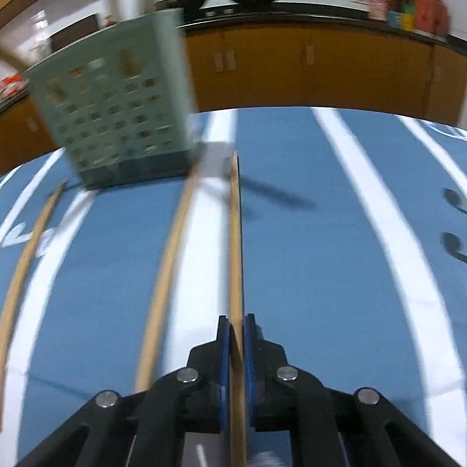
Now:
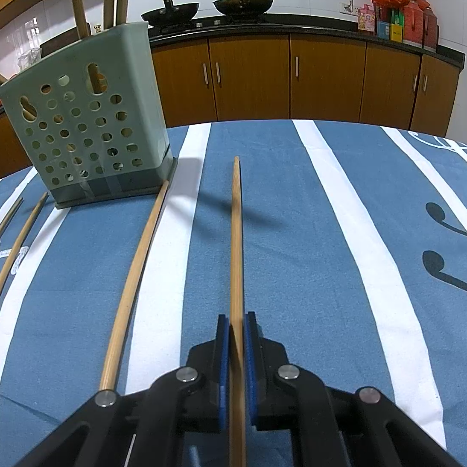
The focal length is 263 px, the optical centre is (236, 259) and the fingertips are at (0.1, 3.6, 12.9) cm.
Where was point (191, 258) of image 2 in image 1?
[228, 235]
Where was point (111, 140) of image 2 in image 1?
[142, 123]
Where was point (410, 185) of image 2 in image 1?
[429, 172]
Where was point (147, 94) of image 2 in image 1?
[178, 79]
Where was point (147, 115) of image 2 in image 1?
[179, 99]
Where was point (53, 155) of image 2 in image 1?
[82, 138]
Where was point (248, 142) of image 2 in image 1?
[276, 127]
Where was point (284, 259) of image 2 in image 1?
[316, 239]
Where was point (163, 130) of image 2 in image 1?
[189, 115]
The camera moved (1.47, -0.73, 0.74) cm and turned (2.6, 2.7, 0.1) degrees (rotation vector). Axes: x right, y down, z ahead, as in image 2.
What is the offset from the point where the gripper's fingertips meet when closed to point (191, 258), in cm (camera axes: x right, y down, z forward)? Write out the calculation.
Same point in image 1: (228, 235)
Lens distortion: small
With the camera's turn undone = (228, 235) rotated by (-2.6, -2.7, -0.1) degrees = (216, 247)
Parallax in x = 216 - 191 = 25 px
Pixels from centre = 216 - 236 = -20 px
Depth = (focal length × move right - pixels from centre × move ahead) / parallax = (263 × 1.47 - (-20) × 0.74) / 25 = (386.61 - (-14.8)) / 25 = 401.41 / 25 = 16.1 cm
Right of the camera = (x - centre x) × depth / focal length = (191 - 236) × 16.1 / 263 = -2.8 cm
Down from the camera = (y - centre y) × depth / focal length = (258 - 259) × 16.1 / 263 = -0.1 cm
Offset = (right, down, depth) - fingertips = (-2.8, -0.1, 16.1) - (0.1, 3.6, 12.9) = (-2.9, -3.7, 3.2) cm
Would the fingertips close on that exact spot? no
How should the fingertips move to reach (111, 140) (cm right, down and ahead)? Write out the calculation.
Same point in image 1: (142, 123)
Lens distortion: too large to triangulate
Depth by eye ≈ 17.4 cm
Right of the camera ≈ -9.8 cm
Down from the camera ≈ -9.3 cm
Offset = (right, down, depth) - fingertips = (-9.8, -9.3, 17.4) - (0.1, 3.6, 12.9) = (-9.9, -12.9, 4.5) cm
Would the fingertips close on that exact spot? no
